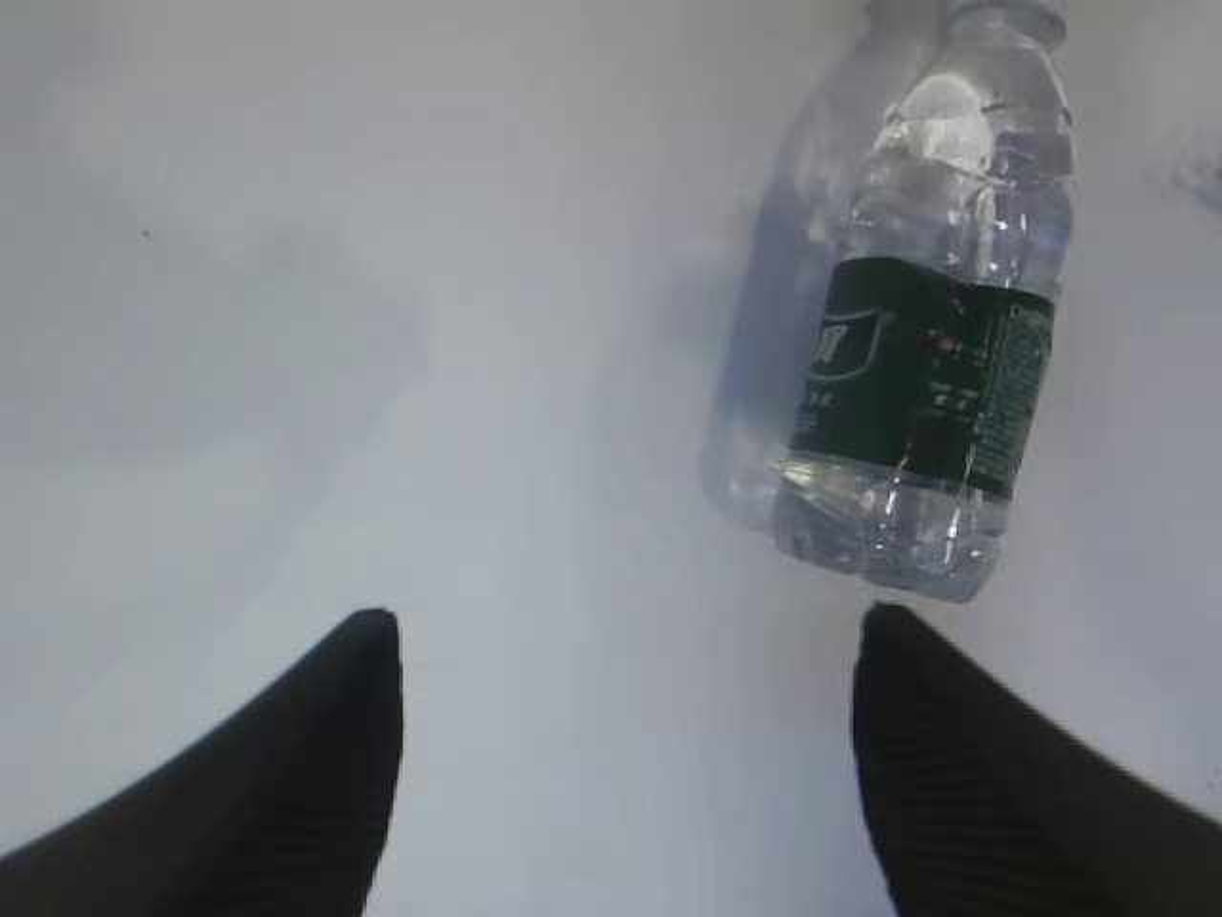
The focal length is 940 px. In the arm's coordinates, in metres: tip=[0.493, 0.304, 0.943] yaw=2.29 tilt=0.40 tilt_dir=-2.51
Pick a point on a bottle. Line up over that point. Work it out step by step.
Bottle: pixel (936, 333)
Where the gripper would land: (600, 549)
Gap right in the image: about 0.082 m
Gap up in the image: about 0.061 m
Image right, in the arm's axes = (cos(yaw), sin(yaw)) = (cos(2.29), sin(2.29)) = (-0.659, 0.752)
Image up, in the arm's axes = (-sin(yaw), cos(yaw)) = (-0.752, -0.659)
Move = gap right * image right + gap up * image up = 0.082 * (-0.659, 0.752) + 0.061 * (-0.752, -0.659) = (-0.100, 0.021) m
Goal = tip + move = (0.493, 0.304) + (-0.100, 0.021) = (0.393, 0.325) m
Length of the move = sqrt((-0.100)^2 + 0.021^2) = 0.102 m
Lined up before moving (within 0.02 m)? 0.102 >= 0.02, so no
